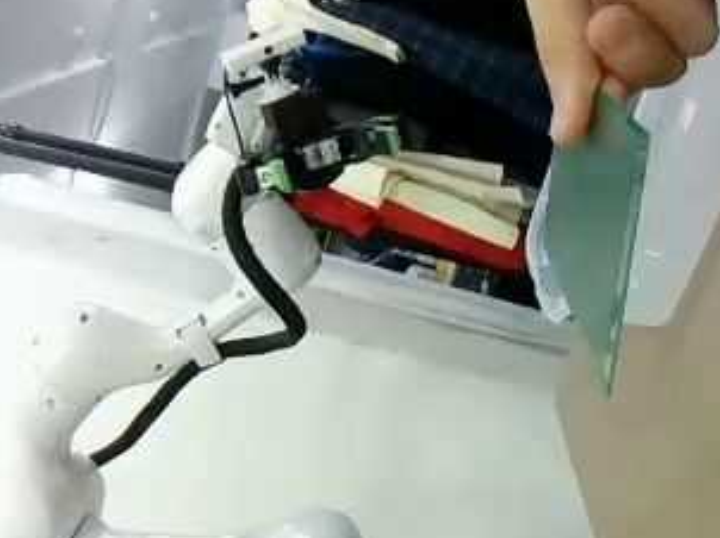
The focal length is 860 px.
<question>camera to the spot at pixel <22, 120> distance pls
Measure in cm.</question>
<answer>That's 341.4 centimeters.</answer>
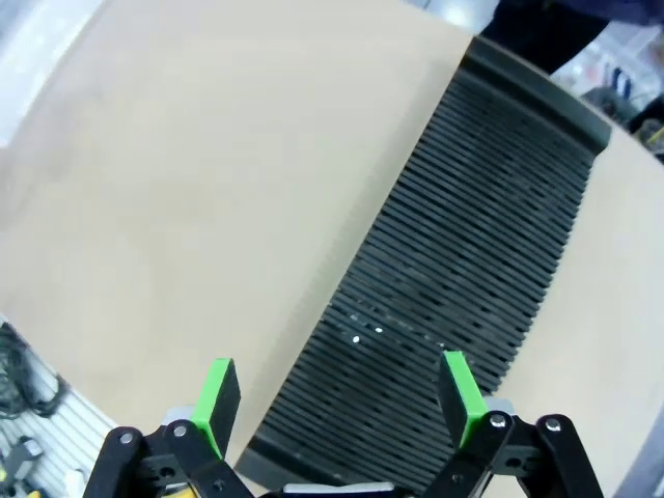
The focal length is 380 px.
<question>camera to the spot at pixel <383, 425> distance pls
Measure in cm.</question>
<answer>That's 30.6 centimeters.</answer>
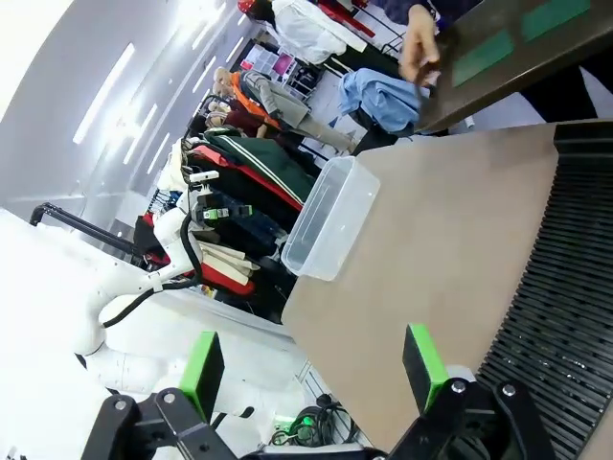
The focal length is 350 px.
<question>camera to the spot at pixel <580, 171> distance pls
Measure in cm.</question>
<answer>That's 34.1 centimeters.</answer>
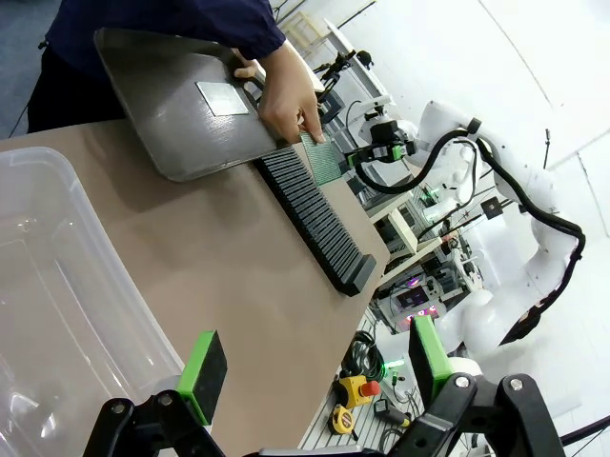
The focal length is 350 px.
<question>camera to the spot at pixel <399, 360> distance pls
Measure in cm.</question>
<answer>That's 101.1 centimeters.</answer>
